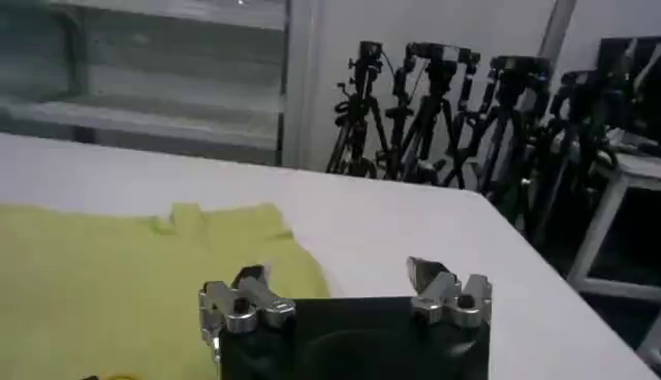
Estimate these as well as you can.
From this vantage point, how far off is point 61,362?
241 mm.
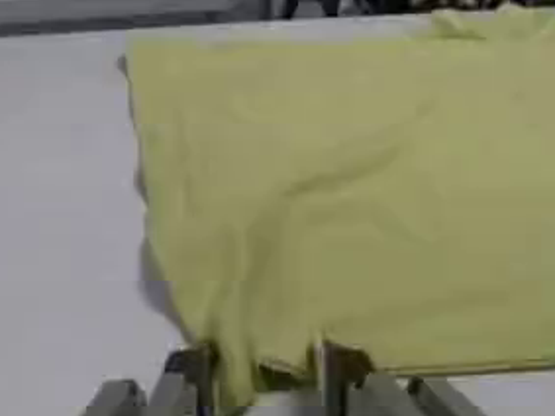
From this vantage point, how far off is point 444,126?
420 mm.
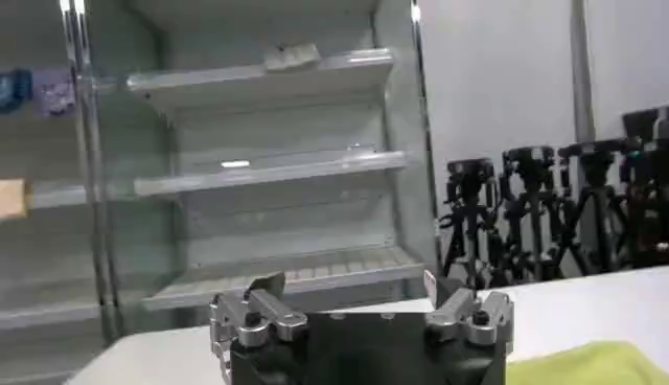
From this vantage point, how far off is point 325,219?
1454 mm.
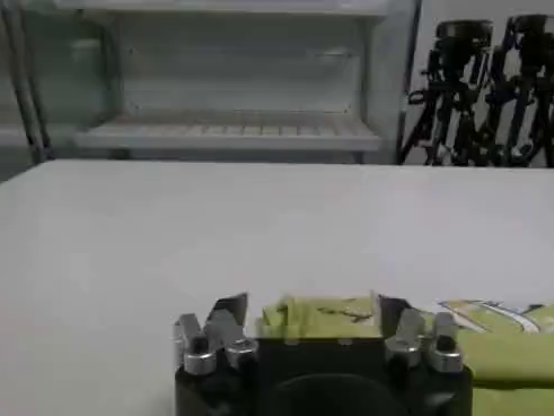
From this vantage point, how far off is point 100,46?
1290 mm.
